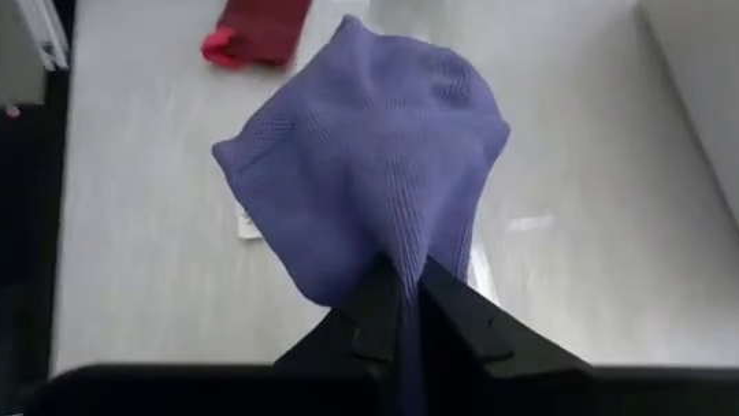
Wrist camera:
**Question:** Estimate the distance between the camera and the surface at (565, 147). (Unit: metres)
**Answer:** Looks like 0.395 metres.

**Question:** Estimate the distance between the camera and the surface at (442, 210). (Unit: metres)
**Answer:** Looks like 0.113 metres.

**Question:** Estimate the distance between the camera and the surface at (597, 37). (Unit: metres)
**Answer:** Looks like 0.430 metres.

